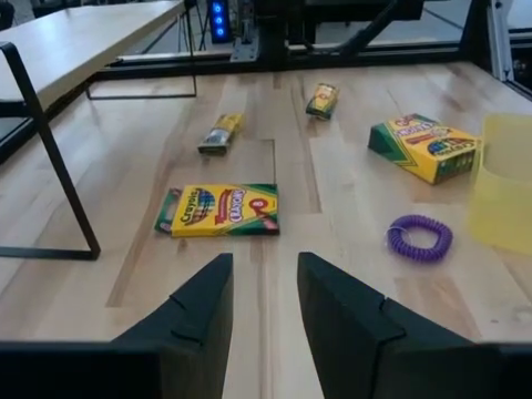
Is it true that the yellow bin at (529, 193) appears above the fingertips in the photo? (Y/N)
Y

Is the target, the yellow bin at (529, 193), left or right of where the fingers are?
Right

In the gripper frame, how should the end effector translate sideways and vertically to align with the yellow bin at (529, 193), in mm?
Right 196 millimetres; down 24 millimetres

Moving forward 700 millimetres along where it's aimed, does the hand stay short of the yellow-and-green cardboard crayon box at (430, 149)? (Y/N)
N

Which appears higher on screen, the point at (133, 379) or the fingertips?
The fingertips

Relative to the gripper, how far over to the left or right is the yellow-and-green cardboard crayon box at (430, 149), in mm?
Right 192 millimetres

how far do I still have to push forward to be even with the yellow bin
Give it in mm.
142 millimetres

